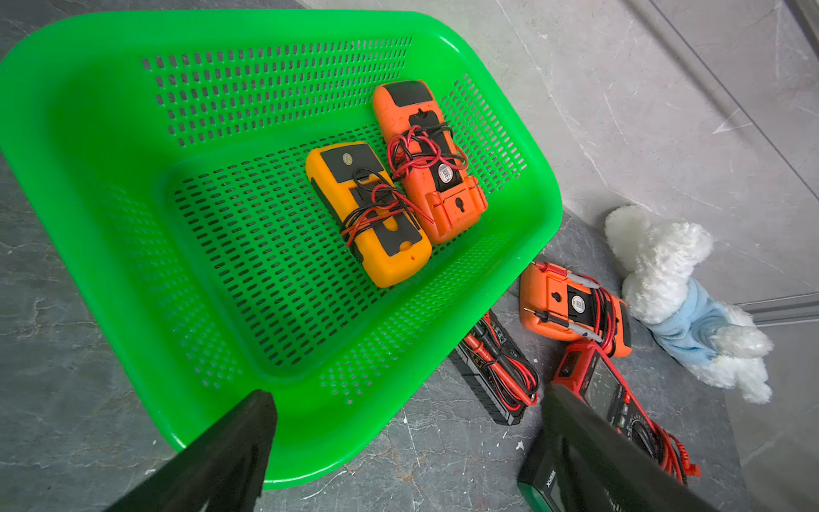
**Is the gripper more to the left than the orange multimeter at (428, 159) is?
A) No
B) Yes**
B) Yes

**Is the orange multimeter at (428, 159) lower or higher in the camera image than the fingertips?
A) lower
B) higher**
B) higher

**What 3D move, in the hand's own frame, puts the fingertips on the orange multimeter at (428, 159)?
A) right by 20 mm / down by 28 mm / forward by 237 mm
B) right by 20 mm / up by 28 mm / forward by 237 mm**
B) right by 20 mm / up by 28 mm / forward by 237 mm

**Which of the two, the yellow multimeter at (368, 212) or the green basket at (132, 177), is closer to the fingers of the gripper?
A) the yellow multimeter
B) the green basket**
A) the yellow multimeter

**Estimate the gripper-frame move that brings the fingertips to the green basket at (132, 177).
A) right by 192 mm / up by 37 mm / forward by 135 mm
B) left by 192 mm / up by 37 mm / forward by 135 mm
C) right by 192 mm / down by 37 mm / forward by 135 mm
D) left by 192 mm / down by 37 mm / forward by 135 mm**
B) left by 192 mm / up by 37 mm / forward by 135 mm

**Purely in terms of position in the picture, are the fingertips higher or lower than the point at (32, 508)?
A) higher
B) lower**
A) higher

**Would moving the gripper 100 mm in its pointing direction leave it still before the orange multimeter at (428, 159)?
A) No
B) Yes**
B) Yes

